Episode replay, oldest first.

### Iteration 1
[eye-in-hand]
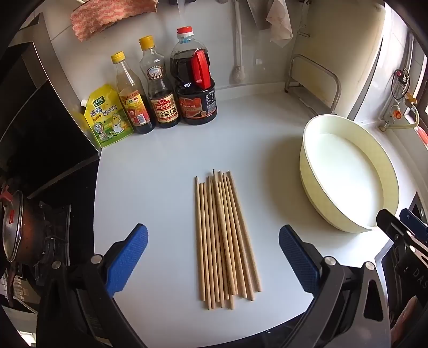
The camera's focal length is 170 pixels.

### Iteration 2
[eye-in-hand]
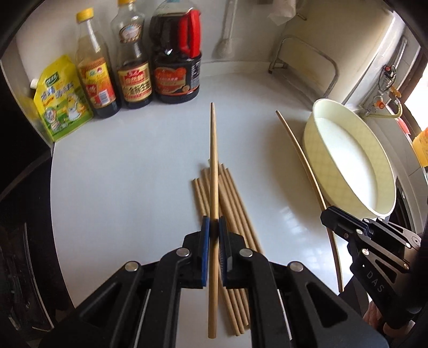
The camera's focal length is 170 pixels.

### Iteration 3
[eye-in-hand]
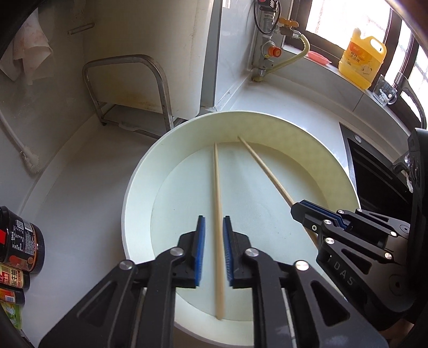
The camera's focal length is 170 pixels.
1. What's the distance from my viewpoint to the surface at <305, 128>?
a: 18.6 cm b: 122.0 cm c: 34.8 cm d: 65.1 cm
c
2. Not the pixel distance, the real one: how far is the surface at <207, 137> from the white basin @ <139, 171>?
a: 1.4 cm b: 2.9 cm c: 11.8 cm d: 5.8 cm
c
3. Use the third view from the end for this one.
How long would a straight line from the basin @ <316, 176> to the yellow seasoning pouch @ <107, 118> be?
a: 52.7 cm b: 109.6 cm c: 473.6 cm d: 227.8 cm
a
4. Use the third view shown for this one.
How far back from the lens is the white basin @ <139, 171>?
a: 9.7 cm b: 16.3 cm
b
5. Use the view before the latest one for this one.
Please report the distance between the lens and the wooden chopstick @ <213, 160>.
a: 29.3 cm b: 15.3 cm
b
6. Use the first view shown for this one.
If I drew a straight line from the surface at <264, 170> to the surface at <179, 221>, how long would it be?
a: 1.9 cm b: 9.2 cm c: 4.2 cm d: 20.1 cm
d
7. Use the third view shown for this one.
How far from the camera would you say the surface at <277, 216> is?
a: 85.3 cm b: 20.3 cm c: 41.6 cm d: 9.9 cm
b
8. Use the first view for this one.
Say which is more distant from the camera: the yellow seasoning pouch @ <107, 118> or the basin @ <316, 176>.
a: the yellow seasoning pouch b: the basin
a
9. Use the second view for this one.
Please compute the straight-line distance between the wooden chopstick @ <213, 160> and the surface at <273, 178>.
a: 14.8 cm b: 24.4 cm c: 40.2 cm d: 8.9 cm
a
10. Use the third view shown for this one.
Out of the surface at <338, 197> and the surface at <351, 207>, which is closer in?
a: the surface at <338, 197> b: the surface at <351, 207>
b
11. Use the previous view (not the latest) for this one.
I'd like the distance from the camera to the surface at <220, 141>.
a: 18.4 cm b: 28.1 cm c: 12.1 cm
b
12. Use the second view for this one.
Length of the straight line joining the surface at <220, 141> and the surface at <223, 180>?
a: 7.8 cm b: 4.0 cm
a
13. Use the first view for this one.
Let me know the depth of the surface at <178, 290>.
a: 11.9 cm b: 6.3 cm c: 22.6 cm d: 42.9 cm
c
